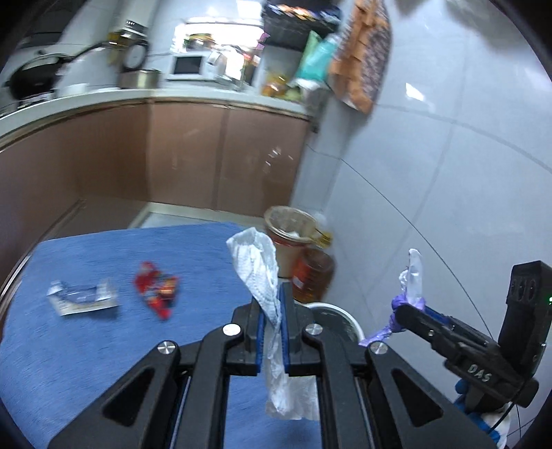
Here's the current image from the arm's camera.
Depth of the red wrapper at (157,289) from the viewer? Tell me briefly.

Roughly 29.3 cm from the viewpoint.

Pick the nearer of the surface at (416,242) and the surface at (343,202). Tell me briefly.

Going with the surface at (416,242).

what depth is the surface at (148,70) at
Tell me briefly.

It's about 82.8 cm away.

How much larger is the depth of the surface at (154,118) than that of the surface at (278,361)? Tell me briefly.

About 82.5 cm.

